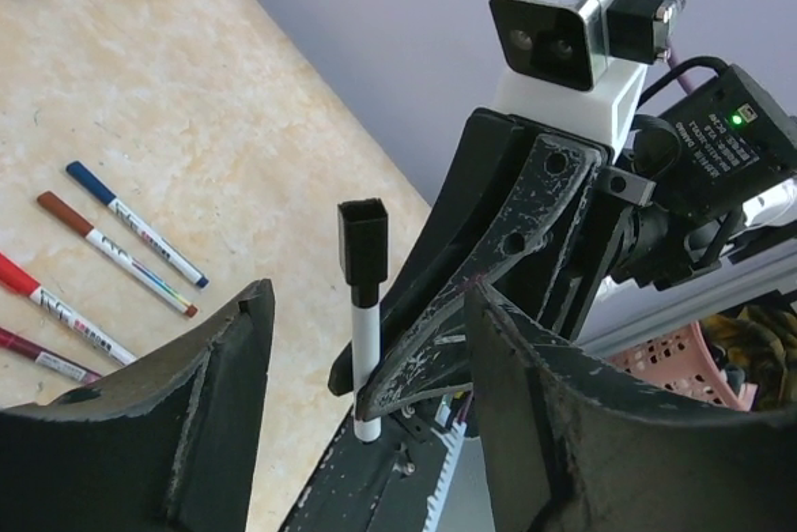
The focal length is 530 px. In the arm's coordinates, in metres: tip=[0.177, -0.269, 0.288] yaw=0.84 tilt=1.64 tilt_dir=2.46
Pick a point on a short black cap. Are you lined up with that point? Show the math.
Short black cap: at (363, 219)
Going straight down, the gripper lands at: (71, 522)
Offset right in the picture: about -0.011 m (as if seen from straight overhead; perspective puts the point's pixel right of the landing spot)
Offset up in the picture: about 0.015 m
Picture right, in the arm's axes = (cos(yaw), sin(yaw)) = (cos(0.84), sin(0.84)) = (0.667, 0.745)
Picture up, in the arm's axes = (-sin(yaw), cos(yaw)) = (-0.745, 0.667)
Move = offset right * picture right + offset up * picture up = -0.011 * (0.667, 0.745) + 0.015 * (-0.745, 0.667) = (-0.019, 0.002) m
Goal = tip + move = (0.177, -0.269) + (-0.019, 0.002) = (0.158, -0.267) m
Length of the move = sqrt((-0.019)^2 + 0.002^2) = 0.019 m
Lined up (within 0.02 m)? 0.019 < 0.02, so yes
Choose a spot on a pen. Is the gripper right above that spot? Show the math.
Pen: at (79, 172)
Going straight down, the gripper lands at: (71, 522)
Offset right in the picture: about -0.090 m
Offset up in the picture: about 0.228 m
Picture right, in the arm's axes = (cos(yaw), sin(yaw)) = (cos(0.84), sin(0.84)) = (0.667, 0.745)
Picture up, in the arm's axes = (-sin(yaw), cos(yaw)) = (-0.745, 0.667)
Move = offset right * picture right + offset up * picture up = -0.090 * (0.667, 0.745) + 0.228 * (-0.745, 0.667) = (-0.230, 0.085) m
Goal = tip + move = (0.177, -0.269) + (-0.230, 0.085) = (-0.053, -0.184) m
Length of the move = sqrt((-0.230)^2 + 0.085^2) = 0.245 m
Lined up (within 0.02 m)? 0.245 >= 0.02, so no
